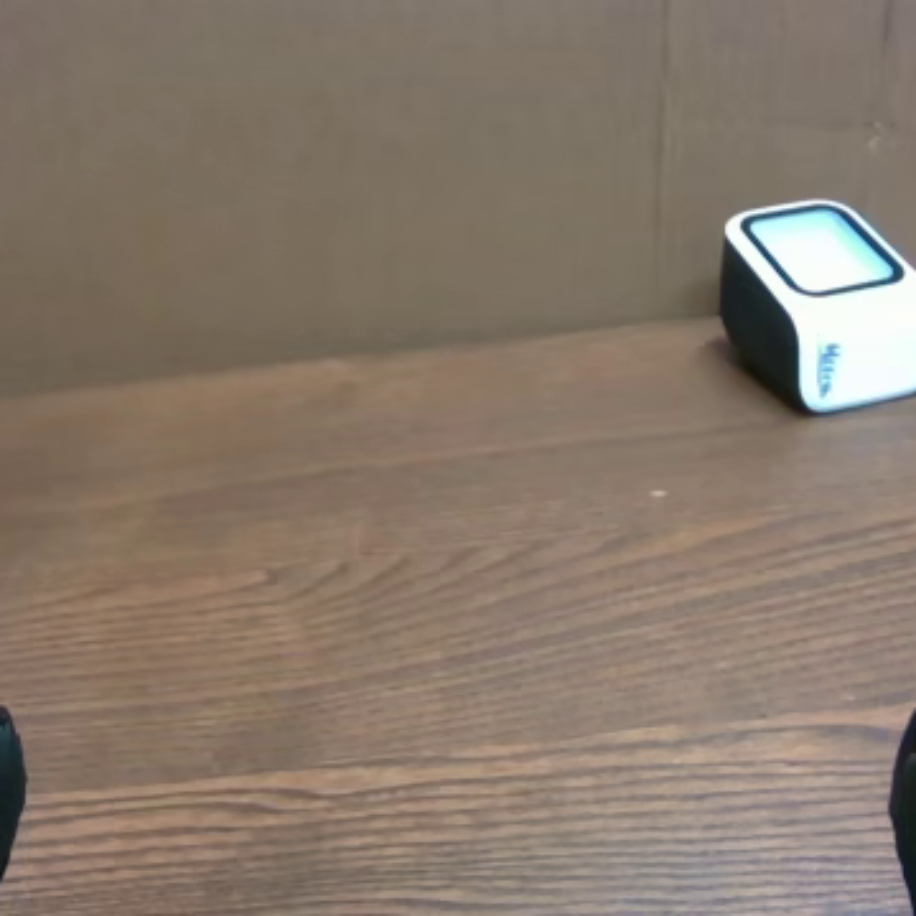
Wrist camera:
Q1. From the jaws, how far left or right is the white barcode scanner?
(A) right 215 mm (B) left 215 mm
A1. (A)

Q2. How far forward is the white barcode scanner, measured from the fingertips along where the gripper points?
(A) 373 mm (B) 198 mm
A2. (A)

